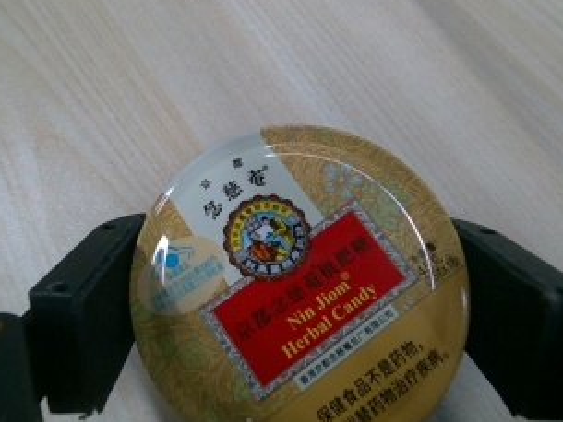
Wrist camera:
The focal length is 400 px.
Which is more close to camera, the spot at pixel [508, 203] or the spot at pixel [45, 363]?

the spot at pixel [45, 363]

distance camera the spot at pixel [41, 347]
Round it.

6 cm

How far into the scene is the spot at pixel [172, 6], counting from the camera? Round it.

12 cm

